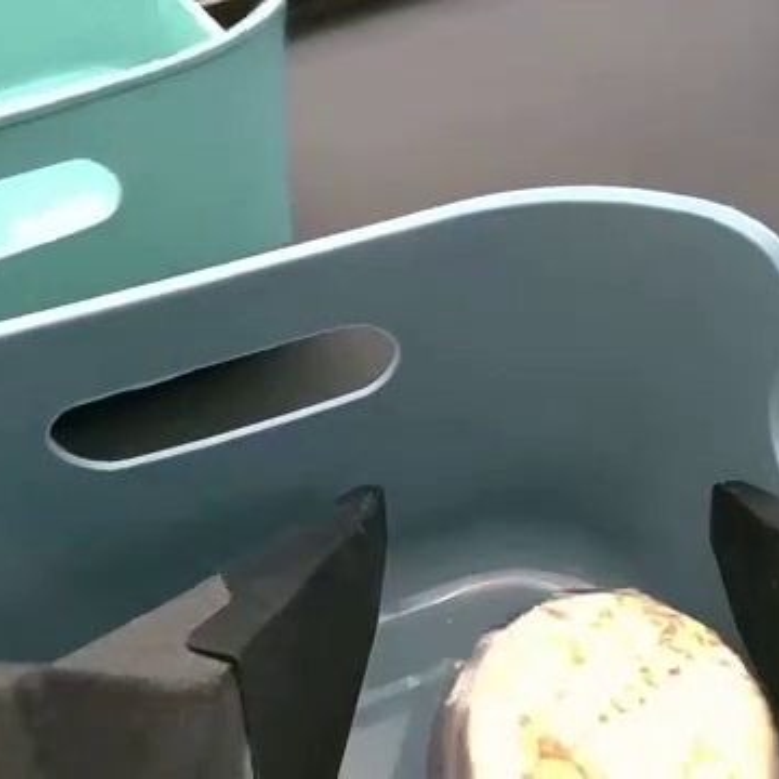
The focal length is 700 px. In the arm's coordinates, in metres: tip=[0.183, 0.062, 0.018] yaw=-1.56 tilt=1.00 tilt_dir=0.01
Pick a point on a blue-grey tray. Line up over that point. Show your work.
Blue-grey tray: at (494, 371)
Where the gripper would land: (529, 611)
Gap right in the picture ~ -0.007 m
Gap up in the picture ~ 0.025 m
Picture right, in the arm's axes = (cos(yaw), sin(yaw)) = (cos(-1.56), sin(-1.56)) = (0.011, -1.000)
Picture up, in the arm's axes = (-sin(yaw), cos(yaw)) = (1.000, 0.011)
Move = gap right * picture right + gap up * picture up = -0.007 * (0.011, -1.000) + 0.025 * (1.000, 0.011) = (0.025, 0.007) m
Goal = tip + move = (0.183, 0.062) + (0.025, 0.007) = (0.208, 0.069) m
Distance to move = sqrt(0.025**2 + 0.007**2) = 0.026 m
Lined up before moving (within 0.02 m)? 0.026 >= 0.02, so no
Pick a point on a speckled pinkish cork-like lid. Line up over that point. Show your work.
Speckled pinkish cork-like lid: at (613, 682)
Where the gripper would land: (529, 611)
Gap right in the picture ~ 0.004 m
Gap up in the picture ~ -0.031 m
Picture right, in the arm's axes = (cos(yaw), sin(yaw)) = (cos(-1.56), sin(-1.56)) = (0.011, -1.000)
Picture up, in the arm's axes = (-sin(yaw), cos(yaw)) = (1.000, 0.011)
Move = gap right * picture right + gap up * picture up = 0.004 * (0.011, -1.000) + (-0.031) * (1.000, 0.011) = (-0.031, -0.004) m
Goal = tip + move = (0.183, 0.062) + (-0.031, -0.004) = (0.152, 0.058) m
Distance to move = sqrt((-0.031)**2 + (-0.004)**2) = 0.031 m
Lined up before moving (within 0.02 m)? 0.031 >= 0.02, so no
